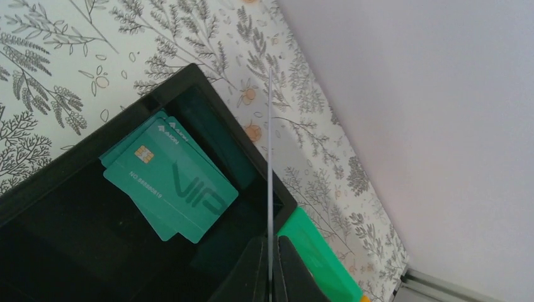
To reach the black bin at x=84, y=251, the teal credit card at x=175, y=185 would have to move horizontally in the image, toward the left.
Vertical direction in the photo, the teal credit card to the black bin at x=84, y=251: down.
